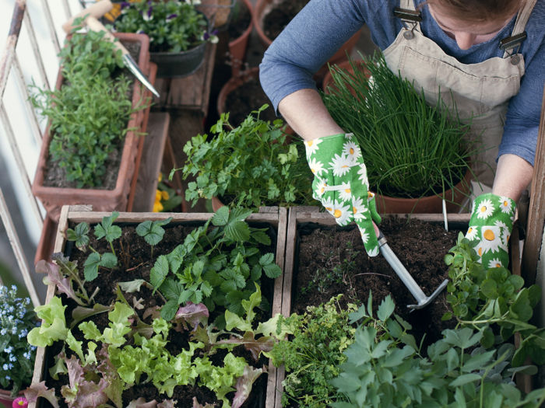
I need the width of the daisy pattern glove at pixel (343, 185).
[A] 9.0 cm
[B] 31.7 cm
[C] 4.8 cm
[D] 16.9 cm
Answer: A
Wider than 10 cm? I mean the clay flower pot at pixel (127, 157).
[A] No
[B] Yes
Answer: B
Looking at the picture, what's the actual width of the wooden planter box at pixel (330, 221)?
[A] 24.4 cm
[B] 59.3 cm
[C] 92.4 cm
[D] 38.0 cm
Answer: D
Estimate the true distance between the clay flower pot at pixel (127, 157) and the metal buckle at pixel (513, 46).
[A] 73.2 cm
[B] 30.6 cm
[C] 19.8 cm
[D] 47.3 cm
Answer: A
